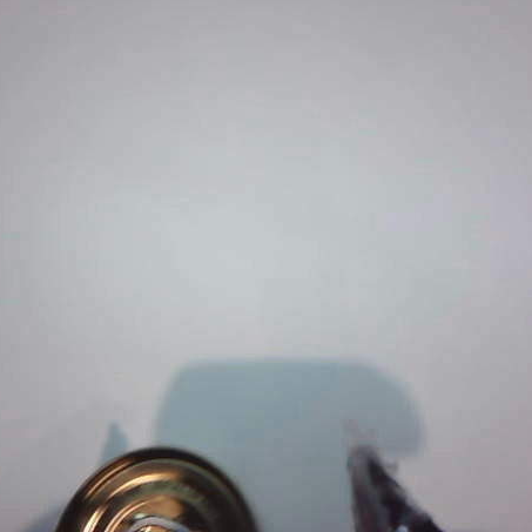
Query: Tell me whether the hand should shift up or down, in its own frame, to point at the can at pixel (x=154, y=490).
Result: Shift down.
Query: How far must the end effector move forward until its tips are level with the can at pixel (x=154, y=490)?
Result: 2.6 cm ahead.
